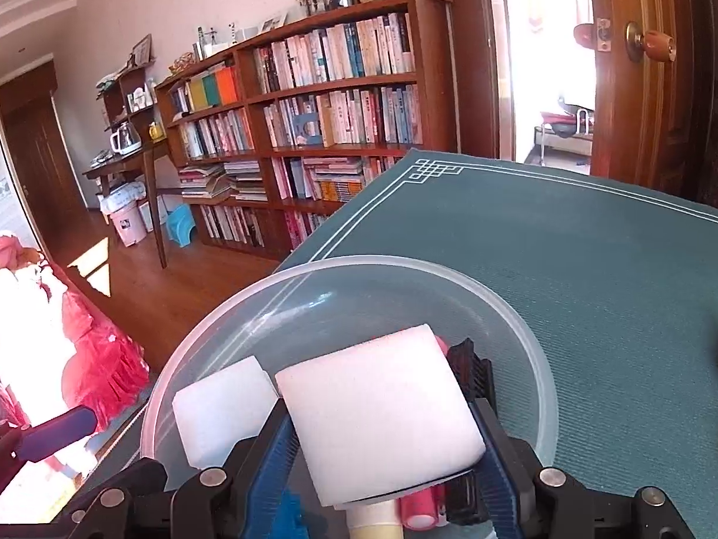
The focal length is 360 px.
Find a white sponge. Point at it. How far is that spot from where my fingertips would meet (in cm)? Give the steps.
Where the fingertips would meet: at (382, 412), depth ~ 12.9 cm
White sponge: at (379, 413), depth ~ 10.1 cm
Forward = object depth - fingertip depth = 10.1 - 12.9 = -2.8 cm
Right of the fingertips ~ -0.1 cm
Down from the fingertips ~ -0.8 cm
Distance = sqrt(forward**2 + right**2 + down**2) = sqrt((-2.8)**2 + (-0.1)**2 + (-0.8)**2) = 2.9 cm
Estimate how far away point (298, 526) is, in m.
0.130
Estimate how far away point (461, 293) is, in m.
0.220
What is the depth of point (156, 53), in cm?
151.6
